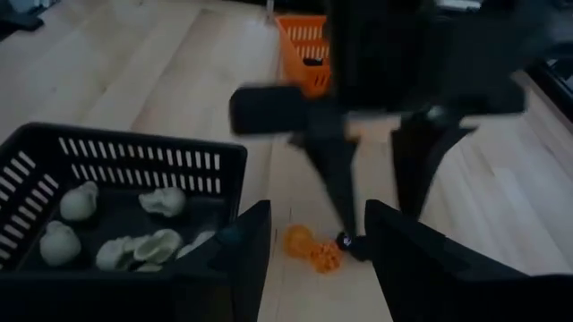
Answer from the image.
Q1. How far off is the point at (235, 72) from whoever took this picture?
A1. Around 14 in.

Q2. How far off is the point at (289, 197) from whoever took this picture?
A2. Around 10 in.

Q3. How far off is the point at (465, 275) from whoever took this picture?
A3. Around 2 in.

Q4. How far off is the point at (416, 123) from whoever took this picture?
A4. Around 8 in.

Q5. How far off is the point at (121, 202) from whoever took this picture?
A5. Around 9 in.

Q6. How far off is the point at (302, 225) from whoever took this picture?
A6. Around 9 in.

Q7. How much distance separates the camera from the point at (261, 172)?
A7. Somewhere near 10 in.

